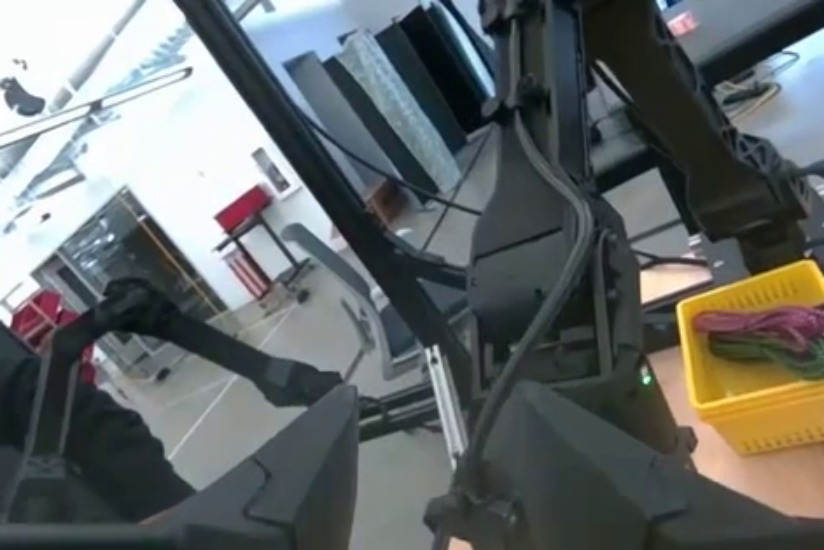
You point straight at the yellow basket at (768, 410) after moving 27 cm right and 16 cm down.
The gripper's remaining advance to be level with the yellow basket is 26 cm.
